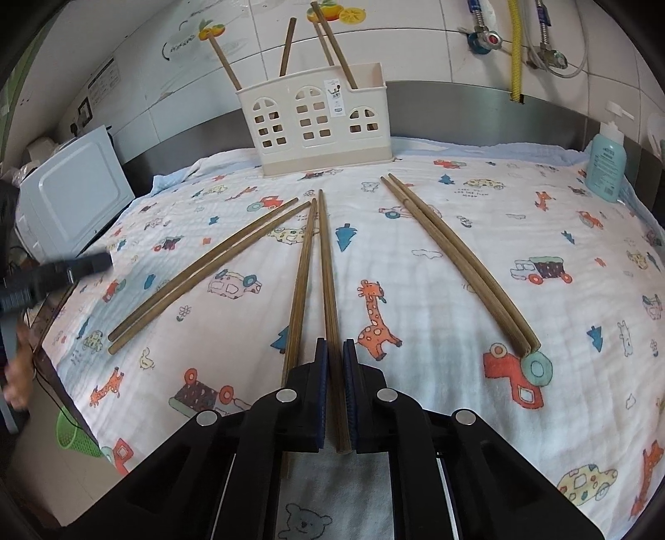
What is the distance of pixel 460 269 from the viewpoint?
154 mm

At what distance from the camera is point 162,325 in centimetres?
16.6

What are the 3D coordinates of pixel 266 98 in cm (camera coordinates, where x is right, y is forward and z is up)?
(-8.3, 25.8, 23.6)

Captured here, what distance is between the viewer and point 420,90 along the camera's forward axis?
0.316m

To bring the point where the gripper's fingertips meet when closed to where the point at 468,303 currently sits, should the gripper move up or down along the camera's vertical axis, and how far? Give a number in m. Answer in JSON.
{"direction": "up", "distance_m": 0.024}

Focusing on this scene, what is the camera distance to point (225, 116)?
0.396m

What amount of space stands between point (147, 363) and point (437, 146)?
0.460 meters

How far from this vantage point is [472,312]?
0.427ft

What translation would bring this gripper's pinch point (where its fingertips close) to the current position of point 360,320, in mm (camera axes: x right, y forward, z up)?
(15, 13, 15)

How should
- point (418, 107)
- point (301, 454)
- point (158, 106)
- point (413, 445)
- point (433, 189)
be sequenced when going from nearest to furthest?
point (413, 445) < point (301, 454) < point (433, 189) < point (418, 107) < point (158, 106)

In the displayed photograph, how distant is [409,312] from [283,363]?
0.246 ft

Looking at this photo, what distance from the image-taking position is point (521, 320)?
110 millimetres

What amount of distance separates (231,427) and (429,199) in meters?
0.237

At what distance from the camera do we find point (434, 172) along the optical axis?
27.1 centimetres

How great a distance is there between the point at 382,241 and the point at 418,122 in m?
0.314

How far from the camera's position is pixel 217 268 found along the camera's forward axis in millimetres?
205

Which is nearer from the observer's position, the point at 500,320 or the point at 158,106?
the point at 500,320

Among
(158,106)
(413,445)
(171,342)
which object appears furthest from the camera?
(158,106)

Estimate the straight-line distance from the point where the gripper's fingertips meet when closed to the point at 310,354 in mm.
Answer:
12

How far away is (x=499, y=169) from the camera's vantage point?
0.263 meters

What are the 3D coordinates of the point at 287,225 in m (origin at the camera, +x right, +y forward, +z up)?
(-0.041, 0.232, 0.053)

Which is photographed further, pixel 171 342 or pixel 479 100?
pixel 479 100

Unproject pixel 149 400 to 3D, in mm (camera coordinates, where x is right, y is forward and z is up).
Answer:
(-116, 120, -75)

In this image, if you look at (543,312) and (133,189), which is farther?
(133,189)

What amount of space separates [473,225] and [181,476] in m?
0.233

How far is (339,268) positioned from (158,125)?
0.629 meters

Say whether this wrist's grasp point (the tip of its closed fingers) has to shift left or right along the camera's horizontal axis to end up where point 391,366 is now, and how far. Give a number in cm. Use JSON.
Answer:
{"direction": "right", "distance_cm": 2.8}
